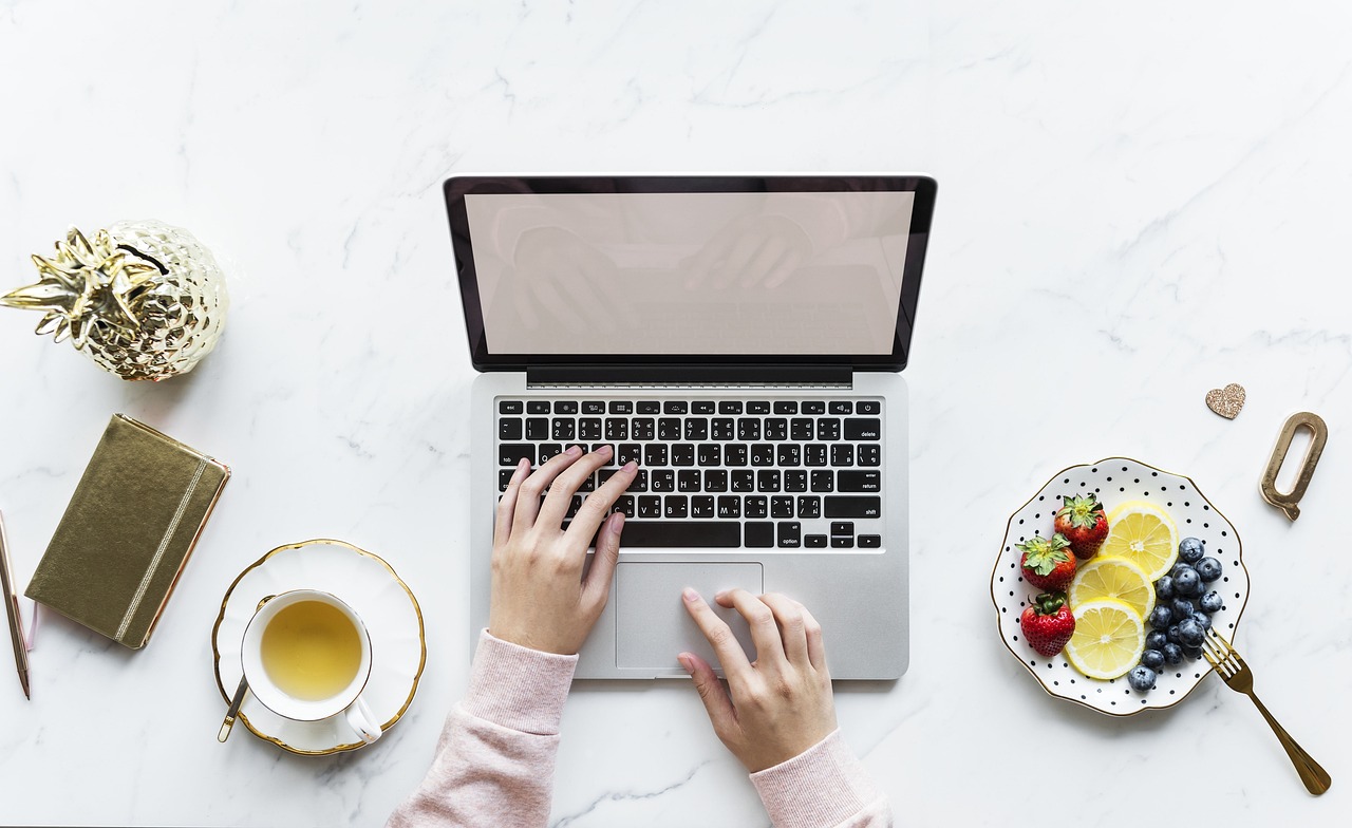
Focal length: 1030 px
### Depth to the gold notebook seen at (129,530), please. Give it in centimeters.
73.7 cm

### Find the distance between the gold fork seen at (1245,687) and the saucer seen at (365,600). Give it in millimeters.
631 mm

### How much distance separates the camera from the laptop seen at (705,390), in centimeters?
73.1 cm

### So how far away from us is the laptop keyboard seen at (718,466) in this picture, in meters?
0.729 m

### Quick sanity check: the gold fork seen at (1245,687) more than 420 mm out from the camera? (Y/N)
Y

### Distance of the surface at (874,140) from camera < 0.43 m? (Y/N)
N

